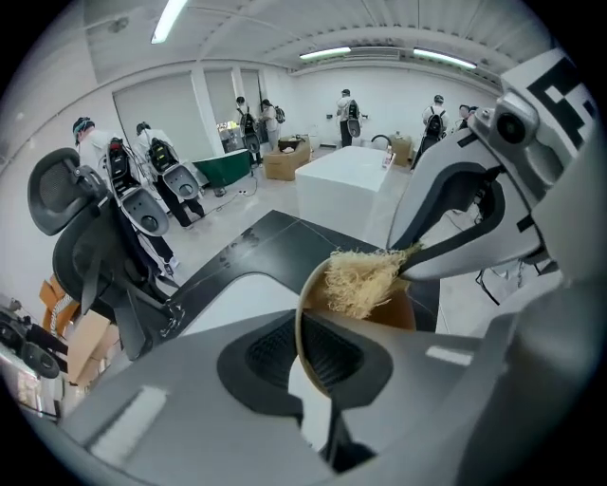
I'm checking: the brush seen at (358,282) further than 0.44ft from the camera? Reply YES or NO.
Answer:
NO
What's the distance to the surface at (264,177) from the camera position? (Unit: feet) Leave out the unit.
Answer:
8.7
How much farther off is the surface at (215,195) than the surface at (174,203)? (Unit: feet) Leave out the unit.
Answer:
2.8
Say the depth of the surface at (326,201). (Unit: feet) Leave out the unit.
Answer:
3.9
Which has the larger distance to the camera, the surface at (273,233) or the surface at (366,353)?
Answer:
surface at (273,233)
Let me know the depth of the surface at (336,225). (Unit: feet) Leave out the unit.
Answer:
4.2
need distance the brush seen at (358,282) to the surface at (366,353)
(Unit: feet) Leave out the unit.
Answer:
0.2
